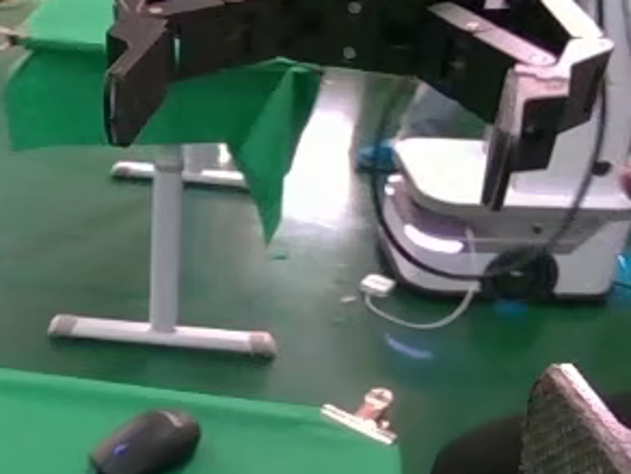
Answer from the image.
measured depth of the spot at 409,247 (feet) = 7.4
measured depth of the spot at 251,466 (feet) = 2.8
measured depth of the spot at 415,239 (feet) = 7.4
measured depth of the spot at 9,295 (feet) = 6.9
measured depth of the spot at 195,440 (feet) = 2.8
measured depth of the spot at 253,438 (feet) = 2.9
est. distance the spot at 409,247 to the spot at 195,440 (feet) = 4.7
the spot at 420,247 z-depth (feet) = 7.4
